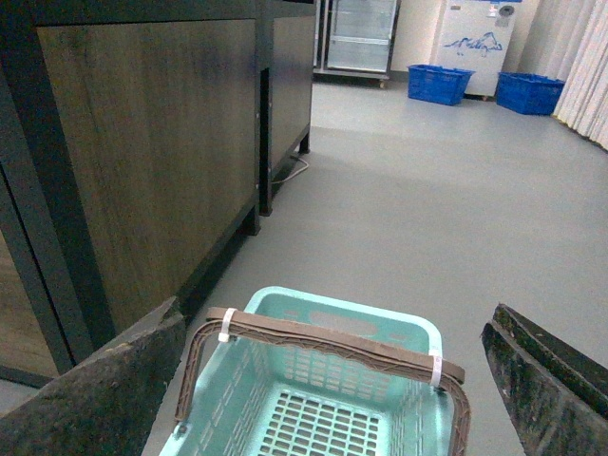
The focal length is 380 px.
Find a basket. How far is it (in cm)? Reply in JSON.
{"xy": [342, 313], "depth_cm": 57.7}
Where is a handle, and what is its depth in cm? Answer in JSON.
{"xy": [332, 340], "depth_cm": 37.1}
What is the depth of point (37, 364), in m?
0.54
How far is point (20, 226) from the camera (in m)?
0.40
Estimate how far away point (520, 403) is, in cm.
8.4
